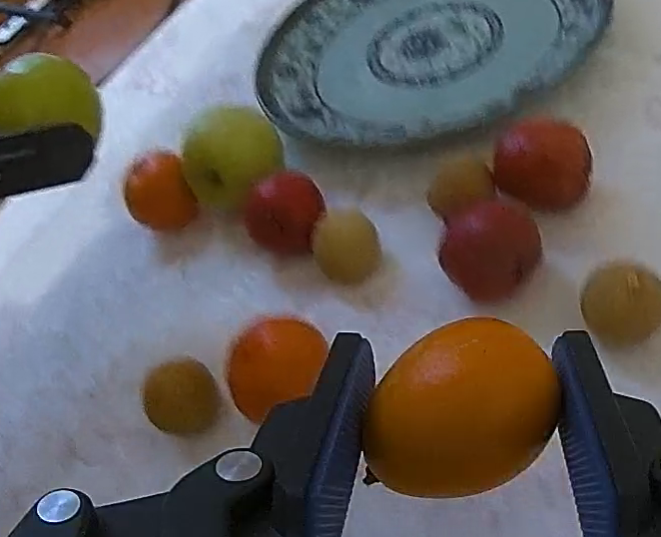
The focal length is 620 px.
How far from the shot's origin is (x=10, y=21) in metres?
0.63

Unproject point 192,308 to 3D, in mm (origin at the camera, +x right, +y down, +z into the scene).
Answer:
(-56, 17, 246)

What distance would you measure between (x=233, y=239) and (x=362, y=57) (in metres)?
0.11

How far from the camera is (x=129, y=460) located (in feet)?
0.71

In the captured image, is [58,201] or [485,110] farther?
[58,201]

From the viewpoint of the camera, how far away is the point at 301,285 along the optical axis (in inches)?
9.05

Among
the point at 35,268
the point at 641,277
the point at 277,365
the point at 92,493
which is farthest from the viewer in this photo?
the point at 35,268

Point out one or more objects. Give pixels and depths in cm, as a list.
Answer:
- green apple (43,93): 18.6 cm
- plate (306,96): 28.6 cm

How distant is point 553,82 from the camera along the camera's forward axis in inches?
8.42

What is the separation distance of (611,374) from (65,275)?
0.25 metres

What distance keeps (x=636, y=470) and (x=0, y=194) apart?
17.6 cm

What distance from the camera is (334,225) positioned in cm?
21.4

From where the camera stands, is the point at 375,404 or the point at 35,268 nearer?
the point at 375,404

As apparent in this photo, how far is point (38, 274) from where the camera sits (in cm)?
30.6

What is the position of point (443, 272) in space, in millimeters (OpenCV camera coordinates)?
(38, 2, 208)

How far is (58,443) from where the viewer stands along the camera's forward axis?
9.26 inches

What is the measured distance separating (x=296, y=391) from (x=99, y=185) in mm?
207

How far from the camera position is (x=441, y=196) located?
208mm
